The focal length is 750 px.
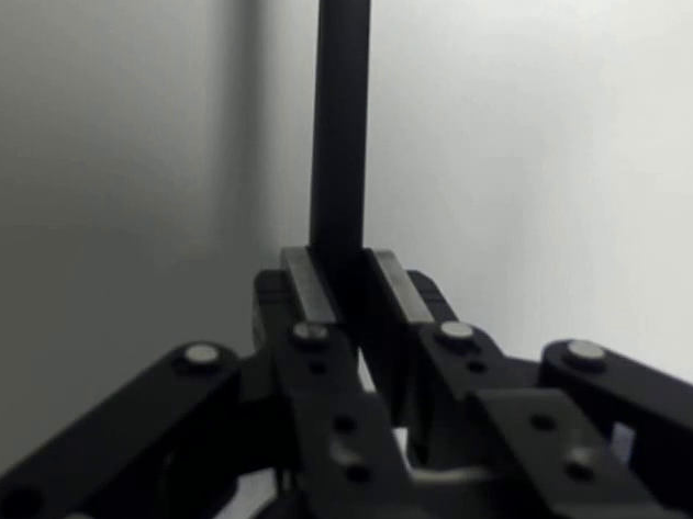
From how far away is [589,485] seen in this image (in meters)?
0.09

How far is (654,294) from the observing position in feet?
0.76

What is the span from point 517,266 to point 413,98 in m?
0.06

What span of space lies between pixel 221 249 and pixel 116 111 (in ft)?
0.16

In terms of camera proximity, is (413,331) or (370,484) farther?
(413,331)

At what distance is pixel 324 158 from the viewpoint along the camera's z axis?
6.57 inches

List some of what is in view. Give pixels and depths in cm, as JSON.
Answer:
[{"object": "fork", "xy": [345, 43], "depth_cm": 16.2}]

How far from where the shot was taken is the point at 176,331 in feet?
0.69

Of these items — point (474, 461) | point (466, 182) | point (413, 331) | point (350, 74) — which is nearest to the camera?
point (474, 461)

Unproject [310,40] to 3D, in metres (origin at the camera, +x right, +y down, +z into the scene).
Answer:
(-0.010, -0.057, 0.195)

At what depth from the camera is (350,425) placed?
10.1 cm

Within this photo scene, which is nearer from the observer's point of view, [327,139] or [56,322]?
[327,139]

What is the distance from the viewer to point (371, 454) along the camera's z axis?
0.10m

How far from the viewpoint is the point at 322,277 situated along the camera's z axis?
155 millimetres

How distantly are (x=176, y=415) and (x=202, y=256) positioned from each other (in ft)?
0.34

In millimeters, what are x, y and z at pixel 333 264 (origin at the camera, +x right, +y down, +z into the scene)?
(-3, 1, 170)

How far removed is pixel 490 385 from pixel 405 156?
0.10 meters

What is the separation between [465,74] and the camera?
205mm
